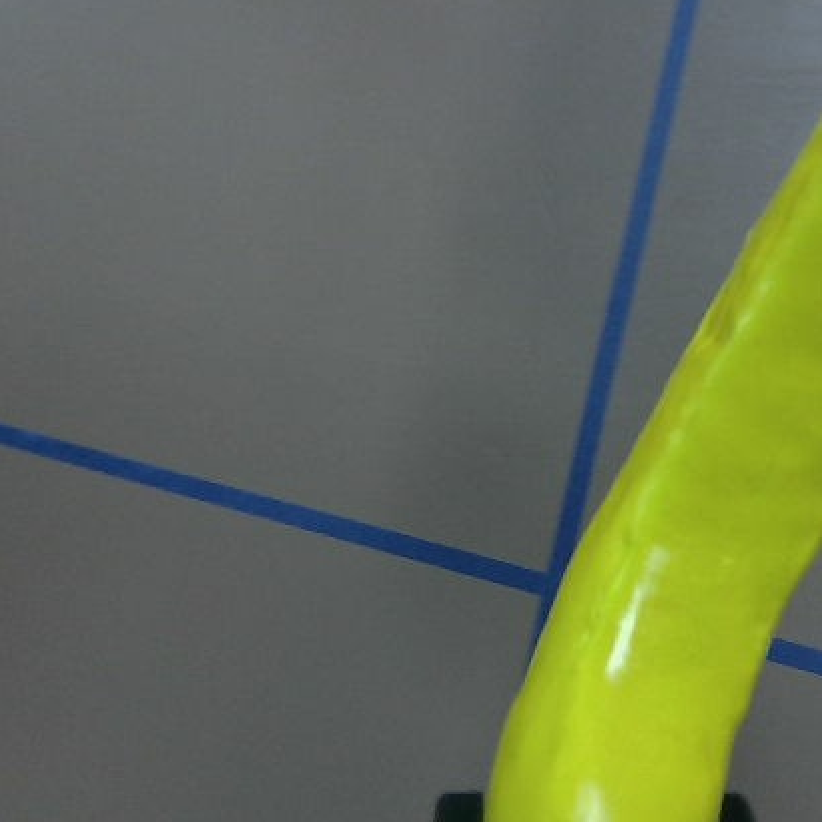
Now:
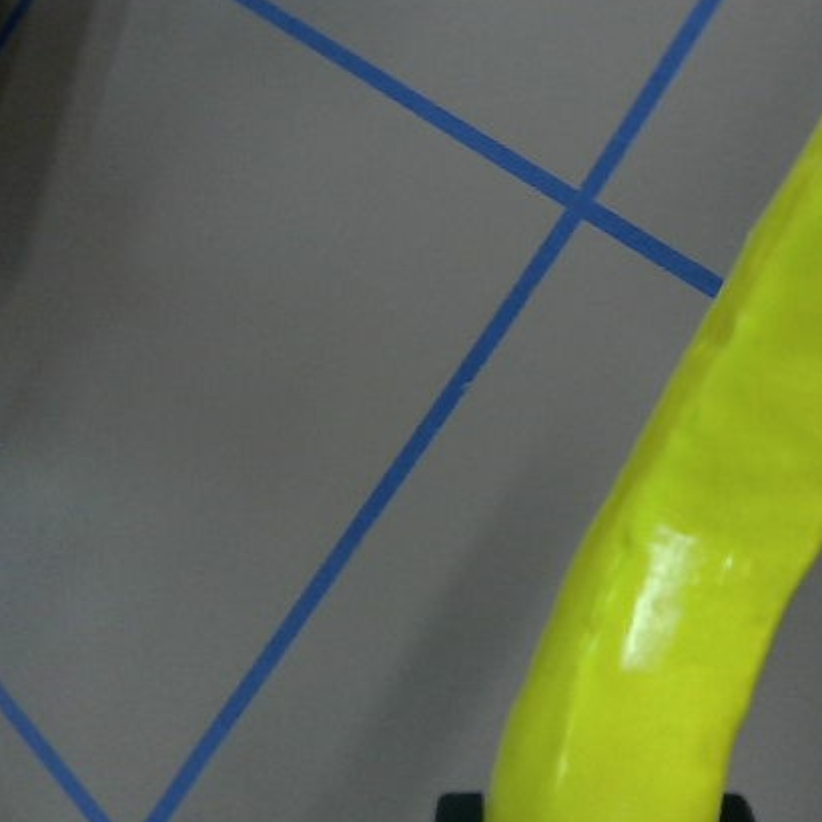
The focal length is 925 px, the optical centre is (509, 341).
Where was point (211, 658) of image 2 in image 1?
out of view
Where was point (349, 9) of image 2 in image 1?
out of view
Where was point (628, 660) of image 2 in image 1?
moved
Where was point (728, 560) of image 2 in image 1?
moved
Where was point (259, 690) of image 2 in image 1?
out of view
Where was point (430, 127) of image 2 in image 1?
out of view
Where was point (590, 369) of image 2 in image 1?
out of view
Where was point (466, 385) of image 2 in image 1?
out of view
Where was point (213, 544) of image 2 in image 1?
out of view
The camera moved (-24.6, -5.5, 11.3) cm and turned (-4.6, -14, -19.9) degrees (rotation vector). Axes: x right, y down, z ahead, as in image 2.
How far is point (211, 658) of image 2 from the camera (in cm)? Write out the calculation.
In image 1: out of view, so can't triangulate
Depth by eye ~ 46.8 cm
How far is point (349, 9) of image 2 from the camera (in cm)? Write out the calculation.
In image 1: out of view, so can't triangulate
Depth by eye ~ 50.7 cm
